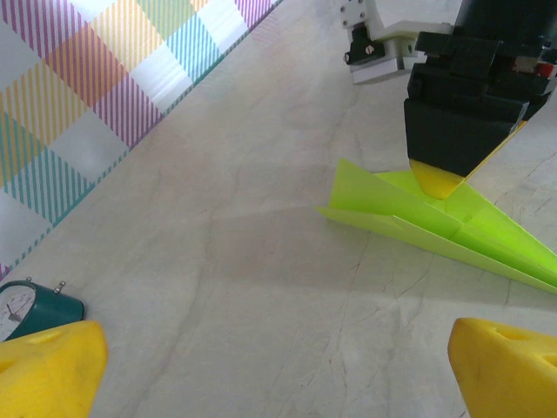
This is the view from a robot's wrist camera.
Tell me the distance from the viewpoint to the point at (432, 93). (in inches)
The depth is 7.7 in.

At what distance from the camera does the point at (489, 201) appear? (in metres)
Approximately 0.256 m.

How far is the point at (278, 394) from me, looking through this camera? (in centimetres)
About 23.6 cm.

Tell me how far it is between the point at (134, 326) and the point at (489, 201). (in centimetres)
The distance is about 32.9 cm.

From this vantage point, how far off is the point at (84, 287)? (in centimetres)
Approximately 39.8 cm.

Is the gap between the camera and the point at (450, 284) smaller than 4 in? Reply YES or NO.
NO.

